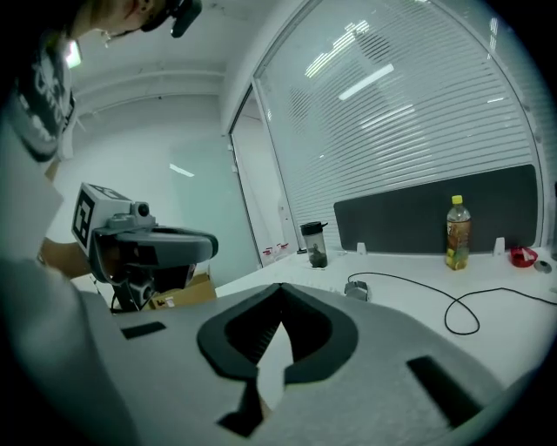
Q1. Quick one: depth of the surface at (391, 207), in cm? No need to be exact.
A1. ~39cm.

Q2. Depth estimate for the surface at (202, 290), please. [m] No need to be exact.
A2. ~1.11m.

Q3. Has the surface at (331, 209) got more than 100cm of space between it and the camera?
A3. Nope.

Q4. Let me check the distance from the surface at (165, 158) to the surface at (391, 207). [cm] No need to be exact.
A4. ~234cm.

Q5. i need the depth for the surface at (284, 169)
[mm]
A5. ~895mm.

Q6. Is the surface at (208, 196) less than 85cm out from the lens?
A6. Nope.

